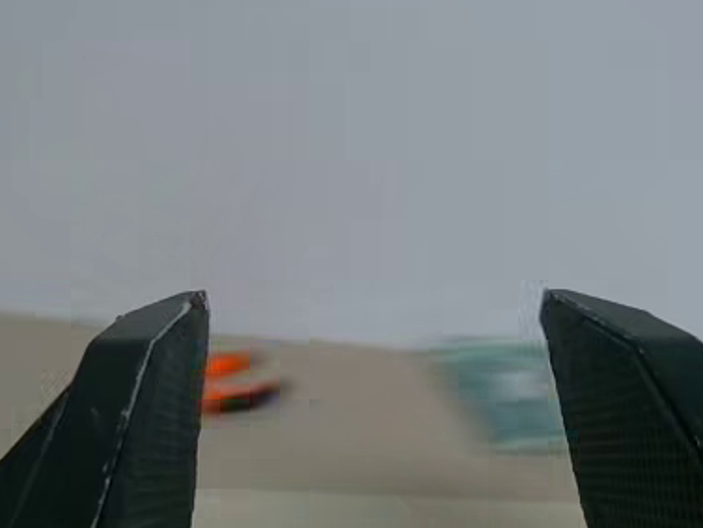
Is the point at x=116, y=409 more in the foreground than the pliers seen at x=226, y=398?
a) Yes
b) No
a

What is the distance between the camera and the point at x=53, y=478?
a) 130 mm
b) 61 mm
b

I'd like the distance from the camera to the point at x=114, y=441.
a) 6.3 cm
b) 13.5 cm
a

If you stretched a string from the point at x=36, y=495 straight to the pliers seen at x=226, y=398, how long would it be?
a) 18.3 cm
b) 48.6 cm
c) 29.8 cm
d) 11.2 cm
b

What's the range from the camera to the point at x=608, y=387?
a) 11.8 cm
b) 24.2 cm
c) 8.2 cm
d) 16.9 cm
c

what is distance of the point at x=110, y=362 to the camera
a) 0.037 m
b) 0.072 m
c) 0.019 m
b

